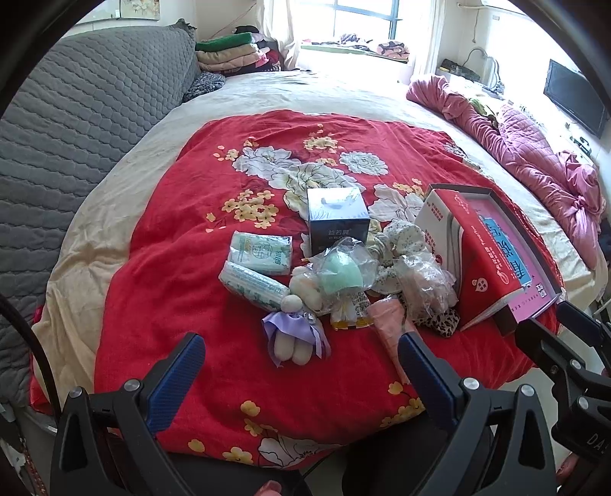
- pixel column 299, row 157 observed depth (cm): 47.2
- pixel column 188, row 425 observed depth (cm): 16.9
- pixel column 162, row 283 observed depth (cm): 27.0
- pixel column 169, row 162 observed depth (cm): 46.9
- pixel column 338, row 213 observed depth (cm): 28.0
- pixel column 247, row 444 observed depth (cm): 17.6
